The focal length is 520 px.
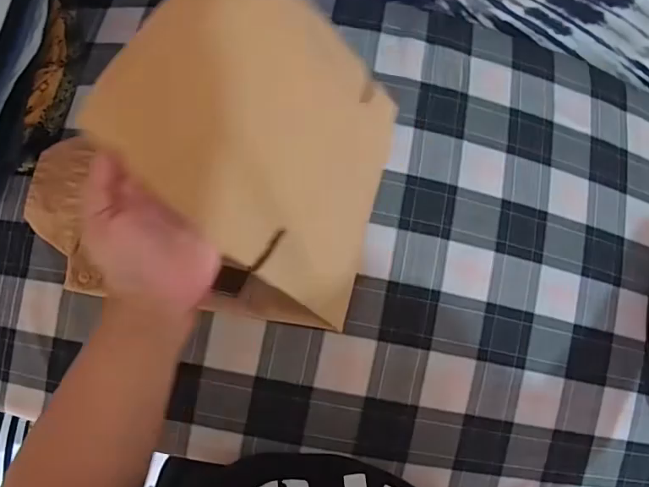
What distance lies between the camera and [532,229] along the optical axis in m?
0.50

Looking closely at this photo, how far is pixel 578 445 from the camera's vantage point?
46.3cm

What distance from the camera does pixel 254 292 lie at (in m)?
0.46

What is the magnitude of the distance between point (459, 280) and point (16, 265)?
0.44 metres

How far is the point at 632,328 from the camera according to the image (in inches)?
19.25

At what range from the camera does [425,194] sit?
0.50 m

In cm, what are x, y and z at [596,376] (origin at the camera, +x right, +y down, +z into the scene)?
(28.7, 12.3, 47.7)

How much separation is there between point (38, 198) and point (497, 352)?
1.546 feet

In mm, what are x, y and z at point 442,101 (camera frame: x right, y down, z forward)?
(121, -150, 517)

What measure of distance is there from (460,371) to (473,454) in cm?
8.2

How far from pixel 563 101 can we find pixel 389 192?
24.5 cm

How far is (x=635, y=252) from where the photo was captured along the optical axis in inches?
19.92

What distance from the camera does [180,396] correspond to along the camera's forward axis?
1.458ft

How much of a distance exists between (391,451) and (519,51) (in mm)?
456

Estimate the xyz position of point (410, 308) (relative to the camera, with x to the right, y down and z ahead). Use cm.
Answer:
(8.0, 5.8, 47.4)

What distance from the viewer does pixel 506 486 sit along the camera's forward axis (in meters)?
0.45

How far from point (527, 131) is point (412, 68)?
0.445 ft

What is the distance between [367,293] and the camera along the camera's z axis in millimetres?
468
